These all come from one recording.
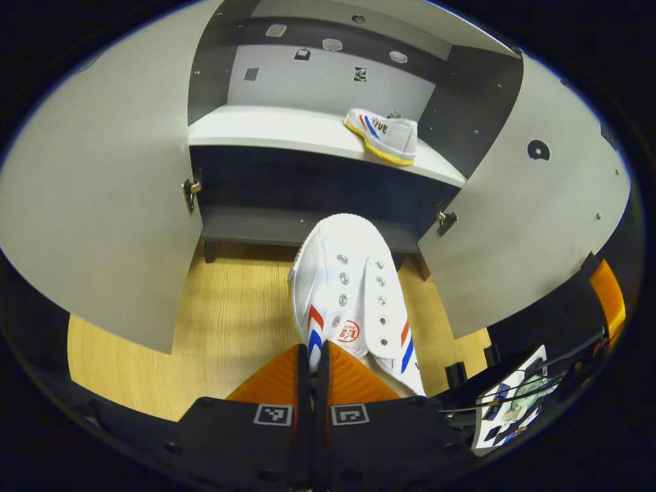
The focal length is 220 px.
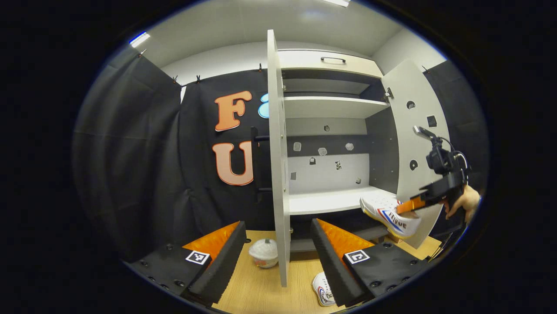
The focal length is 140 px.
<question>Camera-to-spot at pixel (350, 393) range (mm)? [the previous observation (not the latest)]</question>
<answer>Roughly 72 mm</answer>
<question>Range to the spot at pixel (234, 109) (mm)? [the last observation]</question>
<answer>Roughly 881 mm</answer>
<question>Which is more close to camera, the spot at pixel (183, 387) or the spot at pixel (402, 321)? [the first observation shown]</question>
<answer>The spot at pixel (402, 321)</answer>
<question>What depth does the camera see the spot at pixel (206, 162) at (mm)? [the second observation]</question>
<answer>Roughly 862 mm</answer>
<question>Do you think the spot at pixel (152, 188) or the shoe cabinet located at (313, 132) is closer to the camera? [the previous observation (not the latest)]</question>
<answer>The spot at pixel (152, 188)</answer>
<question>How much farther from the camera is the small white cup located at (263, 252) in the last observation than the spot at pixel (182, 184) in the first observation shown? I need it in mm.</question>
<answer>205 mm</answer>
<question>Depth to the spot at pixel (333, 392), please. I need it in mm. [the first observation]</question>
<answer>Roughly 73 mm</answer>
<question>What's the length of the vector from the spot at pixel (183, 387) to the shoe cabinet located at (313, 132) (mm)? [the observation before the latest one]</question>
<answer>Roughly 544 mm</answer>
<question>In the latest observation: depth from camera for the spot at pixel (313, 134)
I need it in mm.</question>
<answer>Roughly 688 mm</answer>
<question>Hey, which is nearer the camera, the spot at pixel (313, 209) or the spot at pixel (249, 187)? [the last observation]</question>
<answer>The spot at pixel (313, 209)</answer>
